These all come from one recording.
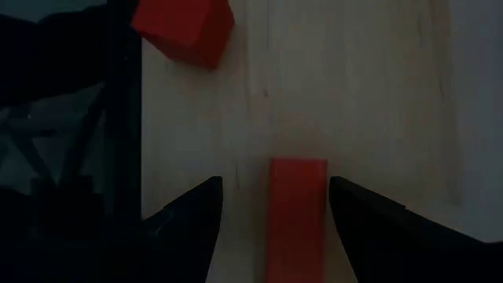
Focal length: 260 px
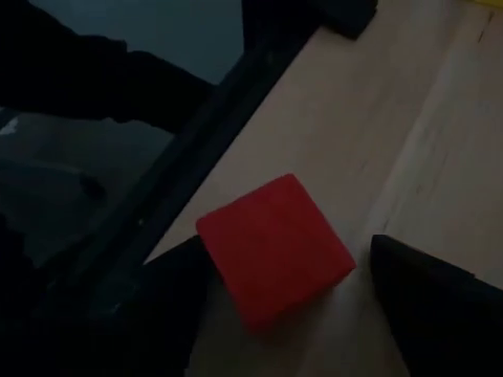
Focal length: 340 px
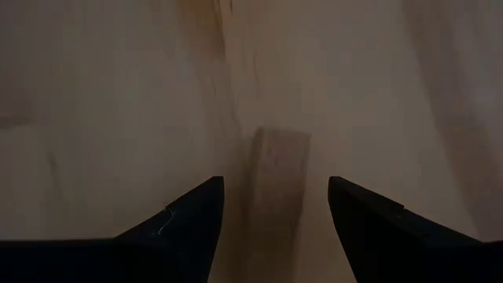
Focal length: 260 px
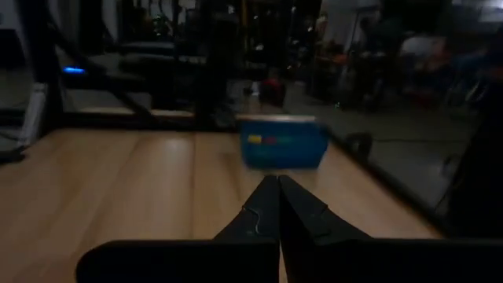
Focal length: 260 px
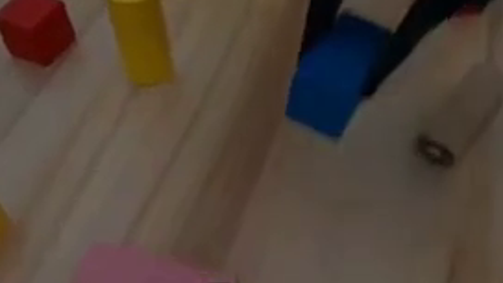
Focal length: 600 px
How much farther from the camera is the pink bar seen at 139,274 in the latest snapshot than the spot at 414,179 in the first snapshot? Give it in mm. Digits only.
171
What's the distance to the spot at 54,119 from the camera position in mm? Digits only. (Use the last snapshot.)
364
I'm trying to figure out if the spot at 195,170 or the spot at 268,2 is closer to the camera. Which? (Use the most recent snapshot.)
spot at 195,170
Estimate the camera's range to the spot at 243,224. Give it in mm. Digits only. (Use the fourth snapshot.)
65
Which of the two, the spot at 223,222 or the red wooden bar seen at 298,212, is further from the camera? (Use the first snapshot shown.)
spot at 223,222
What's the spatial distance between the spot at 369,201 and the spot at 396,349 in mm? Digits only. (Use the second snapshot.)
45
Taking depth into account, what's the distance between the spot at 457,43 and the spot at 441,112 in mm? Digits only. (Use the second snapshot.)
40
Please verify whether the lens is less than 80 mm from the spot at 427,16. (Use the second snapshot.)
No
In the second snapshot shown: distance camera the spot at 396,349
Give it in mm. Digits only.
92
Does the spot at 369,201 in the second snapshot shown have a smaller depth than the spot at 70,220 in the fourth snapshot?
Yes
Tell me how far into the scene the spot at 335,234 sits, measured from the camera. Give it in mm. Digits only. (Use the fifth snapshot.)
306
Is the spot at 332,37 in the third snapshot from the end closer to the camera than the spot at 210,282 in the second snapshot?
No
